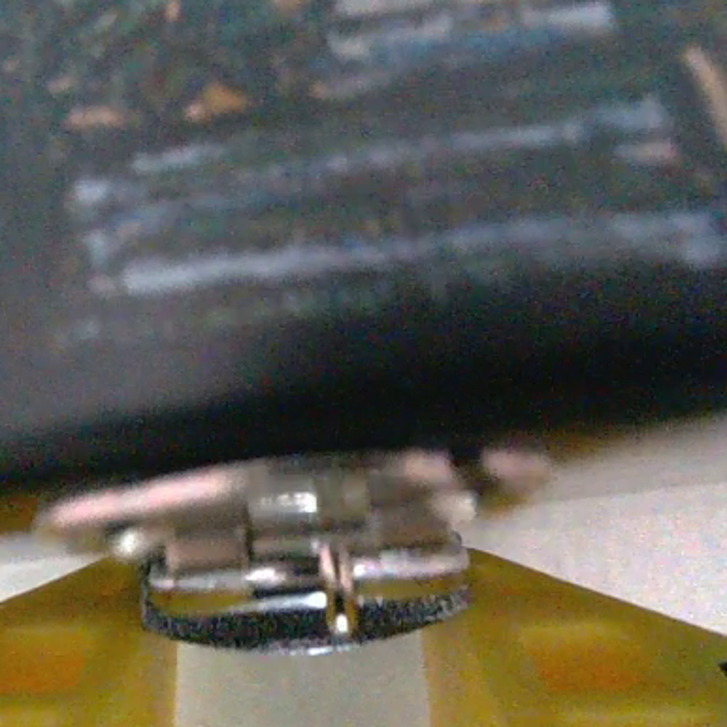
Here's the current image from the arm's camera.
The up/down offset of the small padlock near column 306, row 545 from the tool axis, in the end effector's frame, is 2 centimeters up.
